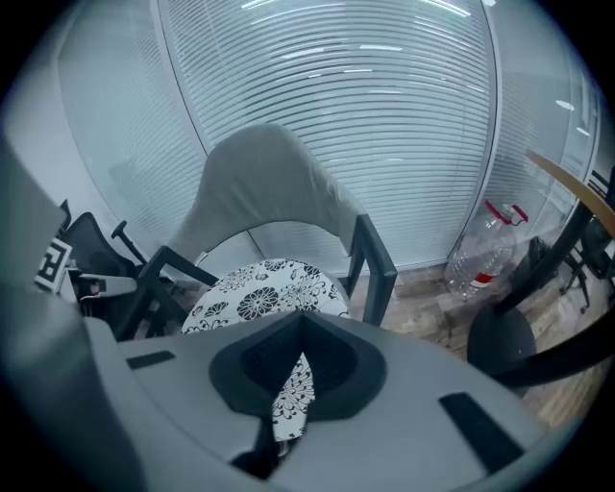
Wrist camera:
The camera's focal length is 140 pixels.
Distance of the spot at 258,297 from the lens? Measure in centimeters. Just the number.
Answer: 31.2
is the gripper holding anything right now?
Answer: no, the gripper doesn't seem to be holding anything.
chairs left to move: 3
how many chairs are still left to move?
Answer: there are 3 chairs left to move.
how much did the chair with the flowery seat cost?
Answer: i can't tell what the chair cost from a photo.
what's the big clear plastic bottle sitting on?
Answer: it's sitting on the floor.
